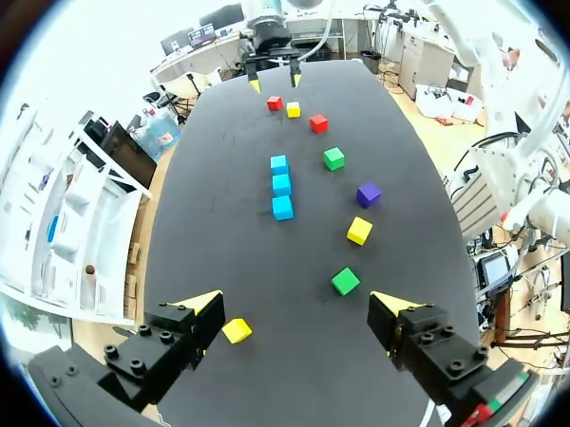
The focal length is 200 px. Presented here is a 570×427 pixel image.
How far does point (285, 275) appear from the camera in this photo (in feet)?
1.049

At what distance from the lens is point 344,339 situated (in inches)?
10.02

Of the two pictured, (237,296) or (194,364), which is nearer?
(194,364)

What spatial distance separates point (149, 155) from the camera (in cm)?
170.8

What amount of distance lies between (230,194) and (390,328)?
392 millimetres

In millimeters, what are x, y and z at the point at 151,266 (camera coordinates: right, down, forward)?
(-316, 119, 383)

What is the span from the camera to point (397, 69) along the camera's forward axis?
181.4 cm

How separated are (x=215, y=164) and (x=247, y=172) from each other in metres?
0.102

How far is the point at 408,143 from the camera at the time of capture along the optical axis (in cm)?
38.7

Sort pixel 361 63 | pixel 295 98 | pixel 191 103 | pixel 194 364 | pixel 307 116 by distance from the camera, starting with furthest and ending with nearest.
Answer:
1. pixel 191 103
2. pixel 361 63
3. pixel 295 98
4. pixel 307 116
5. pixel 194 364

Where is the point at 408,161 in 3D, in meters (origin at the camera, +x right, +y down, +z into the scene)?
(0.265, -0.116, 0.366)

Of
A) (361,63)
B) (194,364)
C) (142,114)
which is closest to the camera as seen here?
(194,364)

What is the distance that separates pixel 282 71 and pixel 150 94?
6.257ft

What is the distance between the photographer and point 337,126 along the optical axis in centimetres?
44.5

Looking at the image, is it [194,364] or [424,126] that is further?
[424,126]

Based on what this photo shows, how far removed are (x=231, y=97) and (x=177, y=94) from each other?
1541 millimetres

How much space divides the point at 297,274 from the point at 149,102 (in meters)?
2.493

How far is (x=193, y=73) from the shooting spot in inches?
53.92

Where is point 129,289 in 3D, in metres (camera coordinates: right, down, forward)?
(-1.265, 0.592, 1.163)

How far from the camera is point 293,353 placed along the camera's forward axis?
260 mm

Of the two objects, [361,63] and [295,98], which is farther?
[361,63]

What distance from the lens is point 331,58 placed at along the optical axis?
2.027m

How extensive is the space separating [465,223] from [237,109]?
90.0cm
